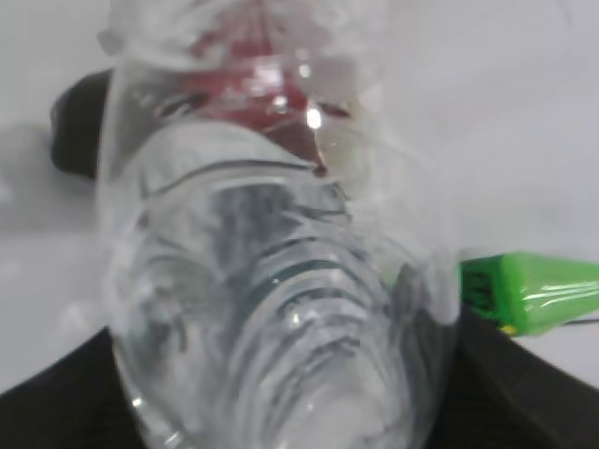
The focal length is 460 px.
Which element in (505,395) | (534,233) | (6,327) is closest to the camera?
(505,395)

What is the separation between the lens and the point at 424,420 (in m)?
0.103

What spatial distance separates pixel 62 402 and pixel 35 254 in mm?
180

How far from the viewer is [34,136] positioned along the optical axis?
0.237m

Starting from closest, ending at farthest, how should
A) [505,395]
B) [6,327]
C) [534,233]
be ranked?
[505,395] → [6,327] → [534,233]

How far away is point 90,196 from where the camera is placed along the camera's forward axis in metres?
0.254

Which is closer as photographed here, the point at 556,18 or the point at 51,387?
the point at 51,387

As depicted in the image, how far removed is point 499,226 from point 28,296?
0.319 m

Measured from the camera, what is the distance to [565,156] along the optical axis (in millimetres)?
374

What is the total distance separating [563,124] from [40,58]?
0.375 metres

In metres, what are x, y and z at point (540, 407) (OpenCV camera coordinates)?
(0.033, 0.025, 0.064)

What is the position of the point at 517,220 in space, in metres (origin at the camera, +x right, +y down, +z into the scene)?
(0.172, -0.003, 0.368)

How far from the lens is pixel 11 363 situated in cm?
19.8

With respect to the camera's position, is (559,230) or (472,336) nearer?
(472,336)

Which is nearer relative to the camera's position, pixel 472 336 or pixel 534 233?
pixel 472 336

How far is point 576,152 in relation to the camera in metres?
0.374

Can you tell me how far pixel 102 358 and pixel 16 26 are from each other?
239mm

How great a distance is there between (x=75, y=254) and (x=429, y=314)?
0.644ft

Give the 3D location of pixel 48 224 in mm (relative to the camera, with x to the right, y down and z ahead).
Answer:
(-124, 0, 232)

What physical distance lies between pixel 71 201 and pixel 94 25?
117 mm

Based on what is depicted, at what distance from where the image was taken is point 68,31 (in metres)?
0.267

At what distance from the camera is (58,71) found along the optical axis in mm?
256

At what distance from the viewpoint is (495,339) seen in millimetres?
85
